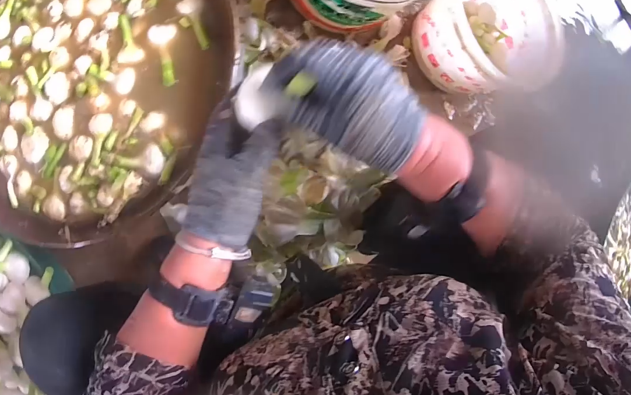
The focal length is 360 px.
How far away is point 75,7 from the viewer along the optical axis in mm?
462

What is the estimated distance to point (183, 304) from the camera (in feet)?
0.899

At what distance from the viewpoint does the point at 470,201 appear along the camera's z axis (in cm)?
28.4

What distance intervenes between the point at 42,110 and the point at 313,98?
0.511 meters

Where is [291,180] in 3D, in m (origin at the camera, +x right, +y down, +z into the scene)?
(-0.038, -0.027, 0.567)

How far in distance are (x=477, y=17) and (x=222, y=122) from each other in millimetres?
622

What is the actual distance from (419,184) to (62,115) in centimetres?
55.6

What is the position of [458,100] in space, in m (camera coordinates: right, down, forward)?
(0.341, -0.213, 0.769)

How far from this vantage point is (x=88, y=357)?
27.6 cm

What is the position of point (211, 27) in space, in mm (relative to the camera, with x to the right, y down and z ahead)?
(-157, -267, 500)

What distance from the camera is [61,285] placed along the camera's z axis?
0.651 m

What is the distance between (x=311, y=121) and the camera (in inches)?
10.65

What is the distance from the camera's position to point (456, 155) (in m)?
0.276

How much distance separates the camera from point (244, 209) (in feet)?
0.917

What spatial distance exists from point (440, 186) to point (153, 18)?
51.1 centimetres

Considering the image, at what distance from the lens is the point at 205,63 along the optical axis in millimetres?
514
